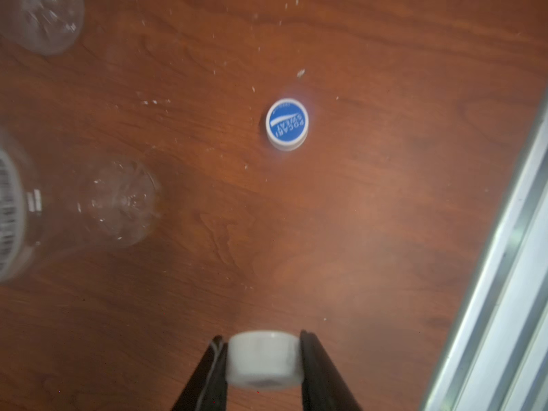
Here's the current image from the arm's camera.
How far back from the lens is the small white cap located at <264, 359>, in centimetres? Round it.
8 cm
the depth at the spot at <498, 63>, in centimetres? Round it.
17 cm
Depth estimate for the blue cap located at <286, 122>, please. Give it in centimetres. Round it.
17 cm
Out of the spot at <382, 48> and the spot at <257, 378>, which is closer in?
The spot at <257, 378>
